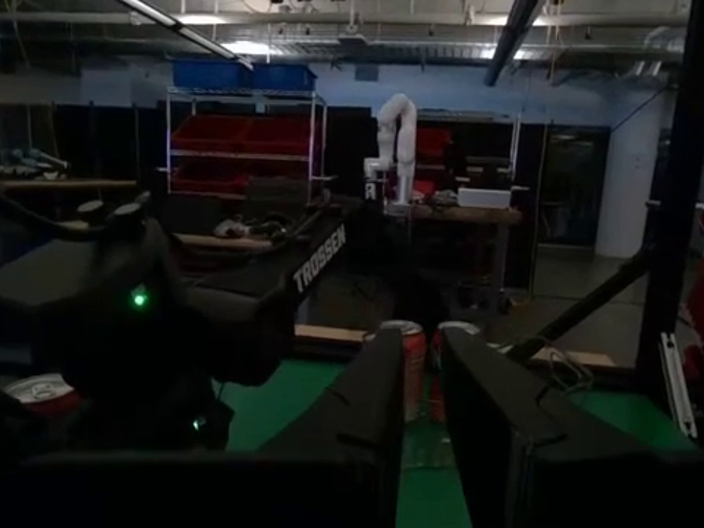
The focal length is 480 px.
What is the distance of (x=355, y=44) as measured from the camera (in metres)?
4.737

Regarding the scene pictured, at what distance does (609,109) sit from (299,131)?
3.053 metres

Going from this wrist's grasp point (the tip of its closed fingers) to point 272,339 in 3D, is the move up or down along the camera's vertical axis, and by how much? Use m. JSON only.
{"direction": "down", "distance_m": 0.029}

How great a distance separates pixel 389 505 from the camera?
0.232 ft

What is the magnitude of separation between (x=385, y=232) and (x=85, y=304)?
0.326 meters

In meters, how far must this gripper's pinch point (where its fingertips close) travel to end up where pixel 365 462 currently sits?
0.062

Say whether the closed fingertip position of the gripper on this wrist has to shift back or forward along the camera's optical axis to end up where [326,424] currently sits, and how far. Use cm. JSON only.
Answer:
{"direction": "back", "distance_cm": 4.5}

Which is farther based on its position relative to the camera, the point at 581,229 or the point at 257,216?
the point at 581,229

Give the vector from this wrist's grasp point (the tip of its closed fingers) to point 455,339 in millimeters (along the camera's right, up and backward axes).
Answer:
(6, 5, 12)

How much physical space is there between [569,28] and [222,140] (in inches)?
135.58

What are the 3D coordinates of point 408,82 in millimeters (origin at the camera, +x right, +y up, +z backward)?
(572, 1819, -4757)

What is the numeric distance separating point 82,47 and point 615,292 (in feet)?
17.624

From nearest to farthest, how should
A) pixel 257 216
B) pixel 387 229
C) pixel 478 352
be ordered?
1. pixel 478 352
2. pixel 387 229
3. pixel 257 216

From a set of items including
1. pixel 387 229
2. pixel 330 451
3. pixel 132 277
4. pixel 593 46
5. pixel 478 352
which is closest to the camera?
pixel 330 451

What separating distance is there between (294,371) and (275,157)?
10.178ft

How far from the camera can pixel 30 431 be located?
22.8cm

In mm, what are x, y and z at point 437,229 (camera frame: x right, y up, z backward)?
(600, 239, -3289)

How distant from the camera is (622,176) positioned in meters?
4.497

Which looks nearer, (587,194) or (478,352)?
(478,352)

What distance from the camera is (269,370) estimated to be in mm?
309

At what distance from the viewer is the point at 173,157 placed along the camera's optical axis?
12.239ft

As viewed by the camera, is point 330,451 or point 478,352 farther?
point 478,352

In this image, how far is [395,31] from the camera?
182.27 inches

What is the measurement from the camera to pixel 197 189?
373.9 centimetres

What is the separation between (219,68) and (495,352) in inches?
162.07

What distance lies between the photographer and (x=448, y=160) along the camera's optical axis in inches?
141.75

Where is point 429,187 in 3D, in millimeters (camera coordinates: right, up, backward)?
(501, 497, -3062)
